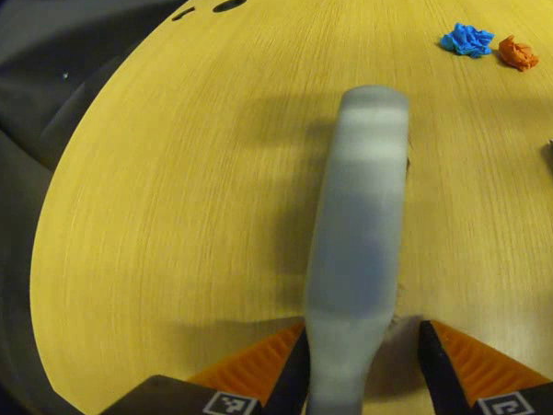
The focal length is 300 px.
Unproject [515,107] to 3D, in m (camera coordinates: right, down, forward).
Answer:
(0.175, -0.090, 0.156)

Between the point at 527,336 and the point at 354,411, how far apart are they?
4.22 inches

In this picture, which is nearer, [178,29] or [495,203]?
[495,203]

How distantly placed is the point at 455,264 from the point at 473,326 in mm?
41

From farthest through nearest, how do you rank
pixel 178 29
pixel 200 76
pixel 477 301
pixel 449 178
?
pixel 178 29
pixel 200 76
pixel 449 178
pixel 477 301

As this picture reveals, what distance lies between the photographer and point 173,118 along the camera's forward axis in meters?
0.245

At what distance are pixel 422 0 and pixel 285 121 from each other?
0.262m

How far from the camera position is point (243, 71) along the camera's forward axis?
24.6 cm

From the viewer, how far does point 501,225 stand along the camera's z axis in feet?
0.434

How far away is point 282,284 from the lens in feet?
0.521

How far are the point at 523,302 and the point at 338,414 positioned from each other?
120mm

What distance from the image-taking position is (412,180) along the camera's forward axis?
0.161 meters

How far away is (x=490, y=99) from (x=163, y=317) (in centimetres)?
29.3

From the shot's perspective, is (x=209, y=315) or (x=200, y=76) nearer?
(x=209, y=315)

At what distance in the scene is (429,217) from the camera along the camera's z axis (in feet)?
0.489

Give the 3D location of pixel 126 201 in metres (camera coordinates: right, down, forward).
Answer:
(-0.126, -0.005, 0.222)

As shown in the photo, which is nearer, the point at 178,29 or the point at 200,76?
the point at 200,76

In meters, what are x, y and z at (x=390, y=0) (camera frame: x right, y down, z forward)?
(0.111, -0.282, 0.249)

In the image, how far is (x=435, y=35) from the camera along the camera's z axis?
0.207 metres

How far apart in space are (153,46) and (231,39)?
0.153m

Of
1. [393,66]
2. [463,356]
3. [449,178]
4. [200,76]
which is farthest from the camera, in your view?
[200,76]

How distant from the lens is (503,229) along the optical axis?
13.1 cm

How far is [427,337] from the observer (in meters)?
0.110
